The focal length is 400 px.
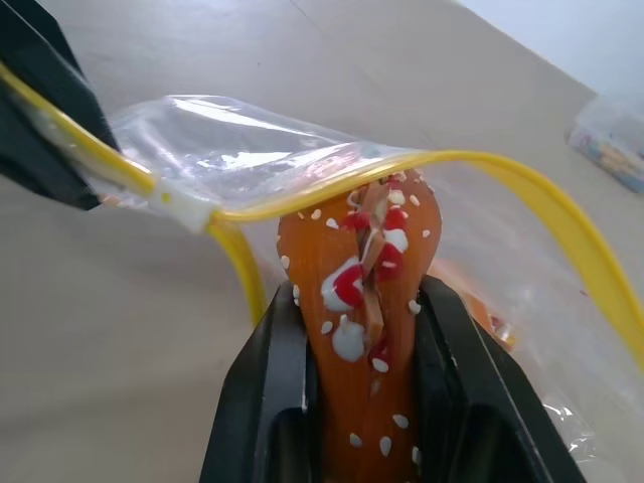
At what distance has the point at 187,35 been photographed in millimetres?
323

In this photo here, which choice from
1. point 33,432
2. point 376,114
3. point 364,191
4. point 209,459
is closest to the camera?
point 209,459

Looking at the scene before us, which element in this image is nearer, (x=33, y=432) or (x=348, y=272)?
(x=348, y=272)

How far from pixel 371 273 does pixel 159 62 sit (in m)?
0.278

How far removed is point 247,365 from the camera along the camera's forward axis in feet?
0.200

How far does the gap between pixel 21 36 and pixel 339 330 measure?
9.4cm

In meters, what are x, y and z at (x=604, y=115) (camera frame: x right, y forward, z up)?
(0.291, 0.394, 0.128)

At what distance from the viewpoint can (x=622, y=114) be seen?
0.406 metres

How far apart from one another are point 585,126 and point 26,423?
484mm

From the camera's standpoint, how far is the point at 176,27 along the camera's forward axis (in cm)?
32.8

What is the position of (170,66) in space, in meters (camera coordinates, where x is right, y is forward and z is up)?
(-0.103, 0.278, 0.124)

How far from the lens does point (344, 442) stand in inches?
2.40

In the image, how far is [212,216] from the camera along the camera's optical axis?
0.075 metres

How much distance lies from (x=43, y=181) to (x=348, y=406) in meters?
0.090

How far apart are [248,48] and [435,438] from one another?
34.8cm

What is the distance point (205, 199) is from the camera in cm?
7.6

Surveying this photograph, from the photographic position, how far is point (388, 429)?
6.0cm

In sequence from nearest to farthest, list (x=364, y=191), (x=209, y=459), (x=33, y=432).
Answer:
(x=209, y=459) → (x=364, y=191) → (x=33, y=432)

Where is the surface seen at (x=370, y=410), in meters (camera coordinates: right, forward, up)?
(0.008, 0.061, -0.026)

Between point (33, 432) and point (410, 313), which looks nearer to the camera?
point (410, 313)

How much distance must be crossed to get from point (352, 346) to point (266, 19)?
415mm

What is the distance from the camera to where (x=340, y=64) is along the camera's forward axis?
1.200 feet
